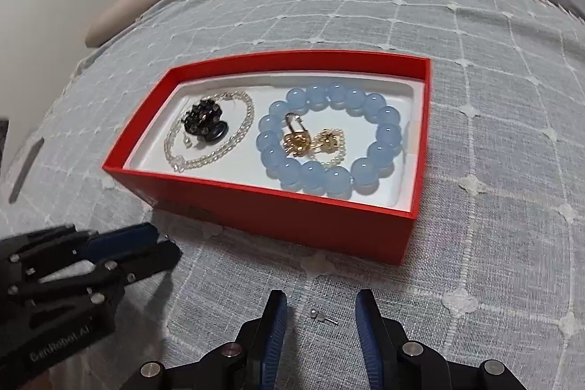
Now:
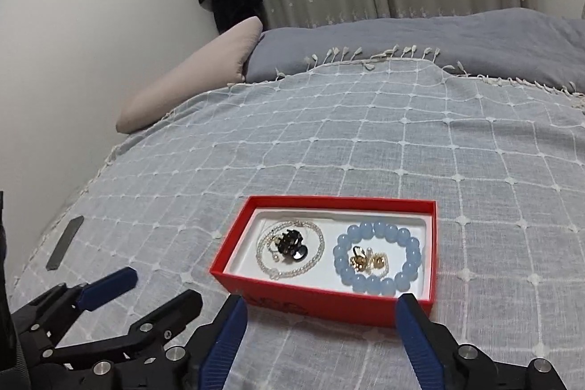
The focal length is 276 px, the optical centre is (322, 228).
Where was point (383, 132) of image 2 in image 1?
[370, 10]
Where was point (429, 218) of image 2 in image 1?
[419, 86]
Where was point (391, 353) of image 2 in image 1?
[341, 295]
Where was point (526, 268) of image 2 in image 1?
[557, 194]
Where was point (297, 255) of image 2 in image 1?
[213, 136]
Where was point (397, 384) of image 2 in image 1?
[345, 351]
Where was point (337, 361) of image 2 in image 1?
[260, 300]
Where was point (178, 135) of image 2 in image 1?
[142, 36]
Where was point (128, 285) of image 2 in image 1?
moved
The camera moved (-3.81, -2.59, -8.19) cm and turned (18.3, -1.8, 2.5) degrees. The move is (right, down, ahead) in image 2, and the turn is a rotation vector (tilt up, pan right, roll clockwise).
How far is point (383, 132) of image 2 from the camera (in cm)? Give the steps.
Same point in image 1: (370, 10)
Lens distortion: too large to triangulate
Depth by eye ≈ 41.0 cm
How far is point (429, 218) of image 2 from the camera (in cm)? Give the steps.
Same point in image 1: (419, 86)
Lens distortion: too large to triangulate
Depth by eye ≈ 22.0 cm
